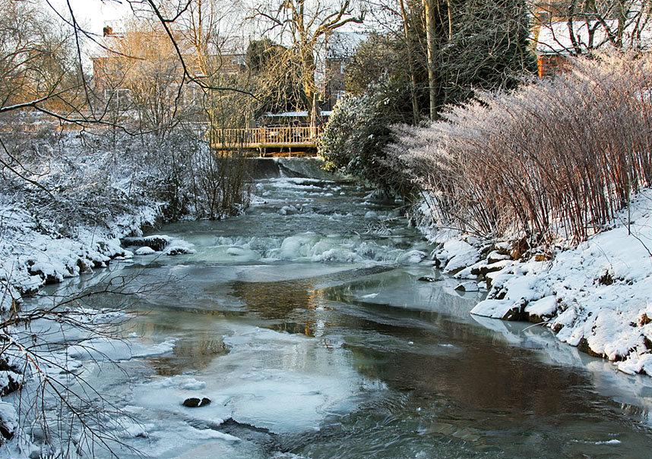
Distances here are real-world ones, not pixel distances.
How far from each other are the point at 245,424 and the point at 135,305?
15.4ft

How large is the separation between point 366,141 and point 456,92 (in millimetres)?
3458

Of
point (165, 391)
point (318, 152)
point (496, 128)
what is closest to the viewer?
point (165, 391)

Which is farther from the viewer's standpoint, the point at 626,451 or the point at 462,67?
the point at 462,67

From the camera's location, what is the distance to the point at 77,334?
7522mm

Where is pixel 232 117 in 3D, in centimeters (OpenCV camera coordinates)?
(-292, -347, 1963)

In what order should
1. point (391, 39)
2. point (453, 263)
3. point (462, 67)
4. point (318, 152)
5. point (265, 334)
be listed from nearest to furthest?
point (265, 334) < point (453, 263) < point (462, 67) < point (391, 39) < point (318, 152)

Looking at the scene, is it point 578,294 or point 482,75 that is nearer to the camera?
point 578,294

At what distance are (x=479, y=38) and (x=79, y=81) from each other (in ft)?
44.2

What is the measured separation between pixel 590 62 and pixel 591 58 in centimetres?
606

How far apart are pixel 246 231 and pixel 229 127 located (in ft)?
14.8

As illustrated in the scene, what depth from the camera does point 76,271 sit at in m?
12.0

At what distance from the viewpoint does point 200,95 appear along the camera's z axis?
18829mm

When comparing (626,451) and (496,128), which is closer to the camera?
(626,451)

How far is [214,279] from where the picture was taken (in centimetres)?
1146

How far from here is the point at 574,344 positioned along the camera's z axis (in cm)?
719

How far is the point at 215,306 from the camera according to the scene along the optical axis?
931 centimetres

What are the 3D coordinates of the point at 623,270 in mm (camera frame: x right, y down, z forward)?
(3475, 481, 7409)

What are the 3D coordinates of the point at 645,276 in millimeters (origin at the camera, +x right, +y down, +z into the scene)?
(3548, 524, 7046)

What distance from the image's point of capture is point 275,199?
24.0 metres

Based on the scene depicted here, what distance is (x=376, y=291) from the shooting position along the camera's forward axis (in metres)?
10.4

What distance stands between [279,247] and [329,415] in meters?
9.32

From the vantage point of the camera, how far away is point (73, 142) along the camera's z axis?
1791cm
